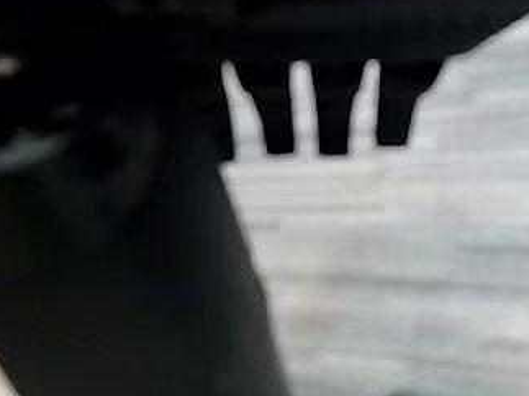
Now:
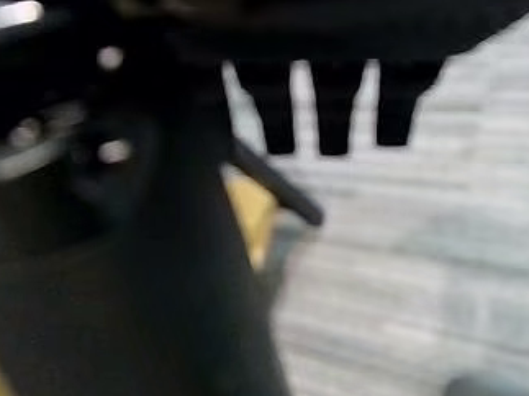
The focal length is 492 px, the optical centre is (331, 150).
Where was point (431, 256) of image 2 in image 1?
[355, 280]
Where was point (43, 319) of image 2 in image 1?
on the gripper
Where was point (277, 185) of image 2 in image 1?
hidden
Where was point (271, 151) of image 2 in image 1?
on the gripper
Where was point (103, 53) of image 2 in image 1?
moved
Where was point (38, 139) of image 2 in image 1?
on the gripper
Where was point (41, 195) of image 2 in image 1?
on the gripper
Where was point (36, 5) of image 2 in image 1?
moved
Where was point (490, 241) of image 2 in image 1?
[408, 259]
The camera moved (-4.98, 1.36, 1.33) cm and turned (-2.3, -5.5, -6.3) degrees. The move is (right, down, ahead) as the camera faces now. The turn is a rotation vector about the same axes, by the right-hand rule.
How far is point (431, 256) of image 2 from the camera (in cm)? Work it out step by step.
Same point in image 1: (355, 280)
Lens distortion: small
Corrected for the turn = (355, 280) rotated by (2.3, 5.5, 6.3) degrees = (389, 264)
Parallax in x = 389 − 431 = -42 px
Pixels from centre = 389 − 331 = 58 px
Depth = (focal length × move right − pixels from centre × move ahead) ÷ parallax = (492 × (-4.98) − 58 × 1.33) ÷ (-42) = (-2450.16 − 77.14) ÷ (-42) = -2527.3 ÷ (-42) = 60.2 cm
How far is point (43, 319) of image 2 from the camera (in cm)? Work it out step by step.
Same point in image 1: it moves with the camera, so can't triangulate
Depth by eye ≈ 8.1 cm
